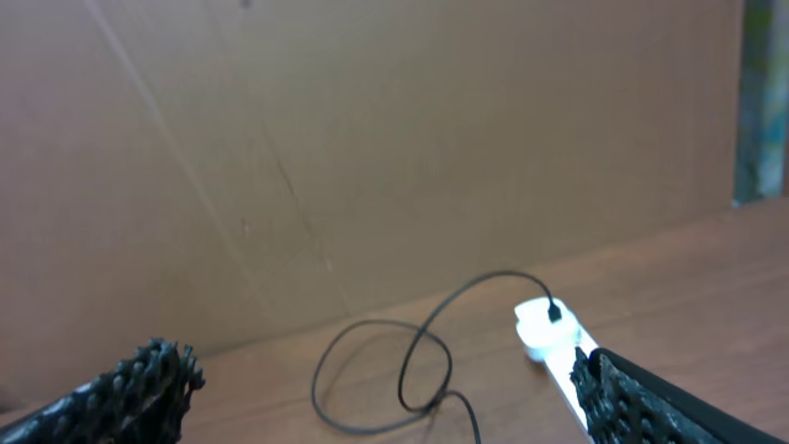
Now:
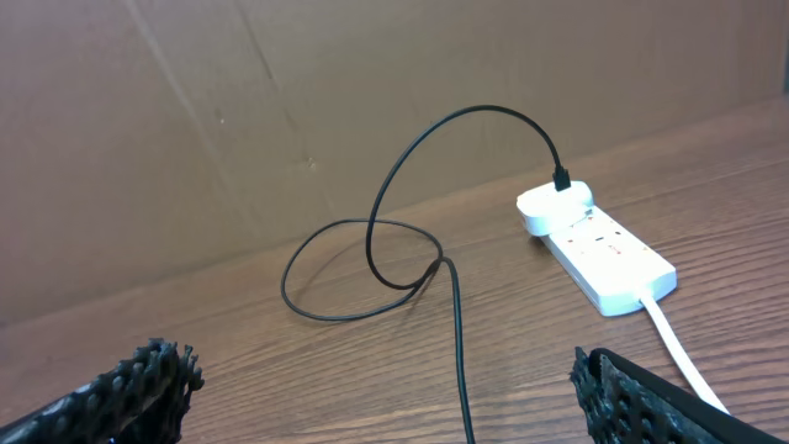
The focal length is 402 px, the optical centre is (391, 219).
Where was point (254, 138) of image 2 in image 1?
[276, 243]
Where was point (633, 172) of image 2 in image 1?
[612, 284]
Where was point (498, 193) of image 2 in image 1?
[498, 293]
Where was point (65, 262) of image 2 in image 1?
[88, 347]
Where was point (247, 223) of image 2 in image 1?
[266, 313]
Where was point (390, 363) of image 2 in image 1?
out of view
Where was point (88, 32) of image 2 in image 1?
[127, 155]
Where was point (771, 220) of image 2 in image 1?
[723, 356]
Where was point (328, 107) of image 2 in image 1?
[344, 218]
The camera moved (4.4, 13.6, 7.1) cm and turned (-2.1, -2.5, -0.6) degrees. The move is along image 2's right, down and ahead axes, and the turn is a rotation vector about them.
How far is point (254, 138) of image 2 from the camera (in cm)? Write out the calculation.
Match in image 1: (276, 243)
Lens distortion: small
With the camera's turn undone = (276, 243) rotated by (2.1, 2.5, 0.6) degrees = (295, 227)
Disparity in y = 227 - 138 = 89 px
Pixels from centre = 227 - 219 = 8 px
Depth = (focal length * move down - pixels from centre * move ahead) / disparity = (402 * 13.6 - 8 * 7.1) / 89 = (5467.2 - 56.8) / 89 = 5410.4 / 89 = 60.8 cm
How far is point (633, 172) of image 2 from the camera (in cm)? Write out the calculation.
Match in image 1: (612, 284)
Lens distortion: small
With the camera's turn undone = (612, 284) rotated by (2.1, 2.5, 0.6) degrees = (633, 273)
Disparity in y = 273 - 172 = 101 px
Pixels from centre = 273 - 219 = 54 px
Depth = (focal length * move down - pixels from centre * move ahead) / disparity = (402 * 13.6 - 54 * 7.1) / 101 = (5467.2 - 383.4) / 101 = 5083.8 / 101 = 50.3 cm
